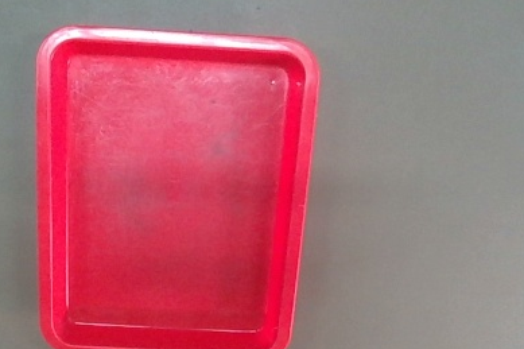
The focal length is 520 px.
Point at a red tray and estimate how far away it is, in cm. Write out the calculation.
Position in the image: (177, 134)
Edge pixels: (39, 189), (304, 201)
Span in pixels = √((304 - 39)² + (201 - 189)²) = 265 px
Actual span ≈ 26.2 cm
Depth = focal length · actual span / span in pixels = 520 · 26.2 / 265 = 51.4 cm
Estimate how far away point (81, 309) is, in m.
0.57
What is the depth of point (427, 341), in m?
0.59
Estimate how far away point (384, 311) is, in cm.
57.8
